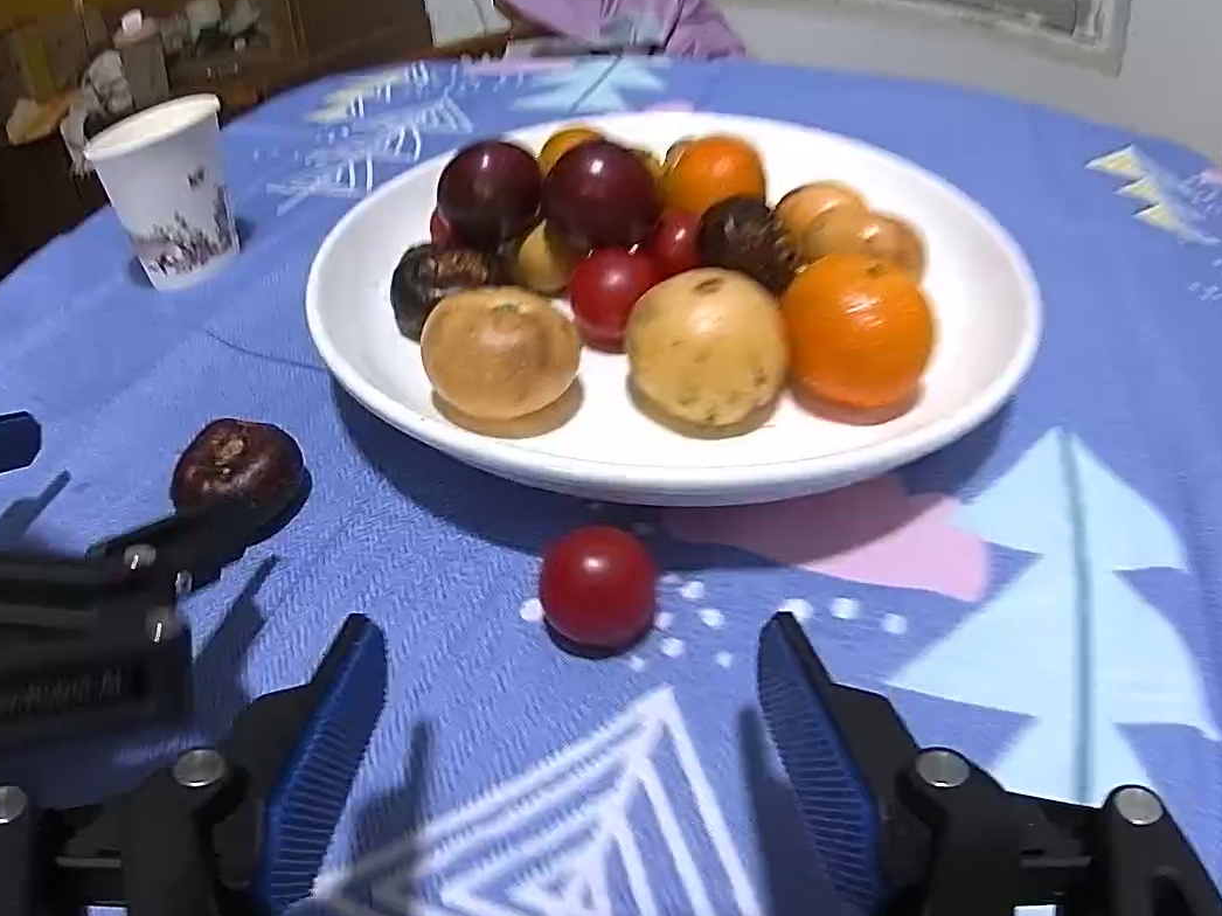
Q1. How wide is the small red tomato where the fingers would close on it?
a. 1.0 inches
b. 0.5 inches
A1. a.

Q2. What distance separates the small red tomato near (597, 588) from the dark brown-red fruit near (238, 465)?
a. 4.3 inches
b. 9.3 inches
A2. a.

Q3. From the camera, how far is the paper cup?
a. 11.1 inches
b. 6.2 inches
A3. a.

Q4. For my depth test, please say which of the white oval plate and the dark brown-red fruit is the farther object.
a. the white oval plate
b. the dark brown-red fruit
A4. a.

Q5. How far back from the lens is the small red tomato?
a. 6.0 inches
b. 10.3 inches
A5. a.

